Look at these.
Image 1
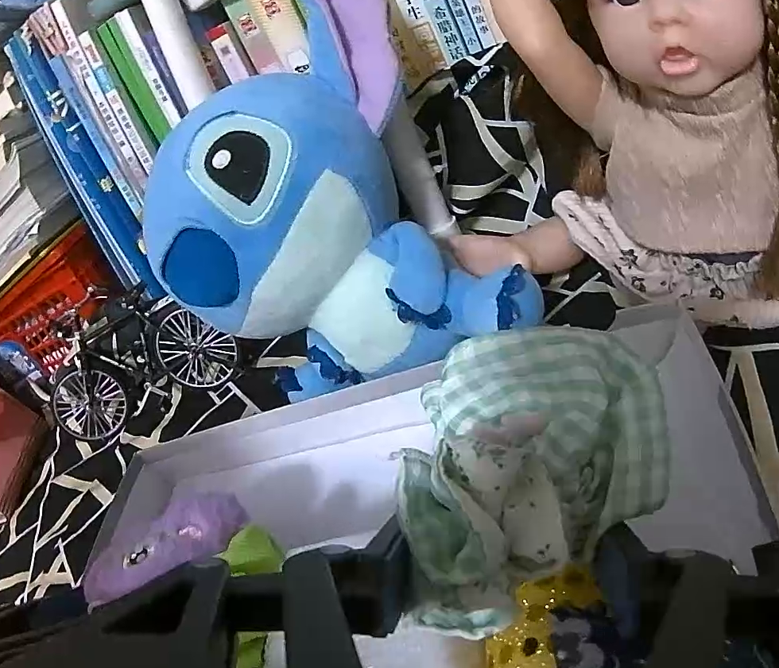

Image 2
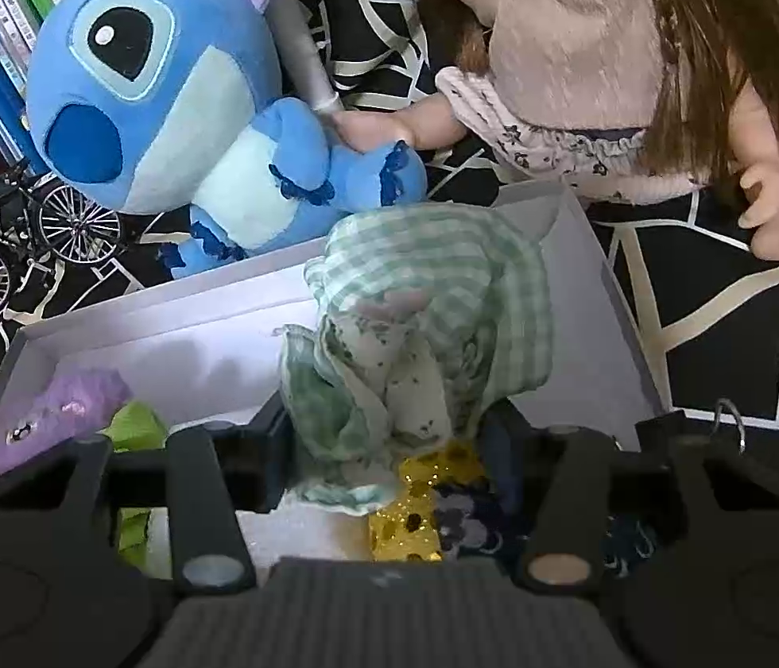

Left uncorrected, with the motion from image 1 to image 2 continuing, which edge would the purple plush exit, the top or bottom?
top
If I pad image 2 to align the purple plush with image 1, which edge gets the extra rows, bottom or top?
top
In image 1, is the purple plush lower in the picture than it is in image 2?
yes
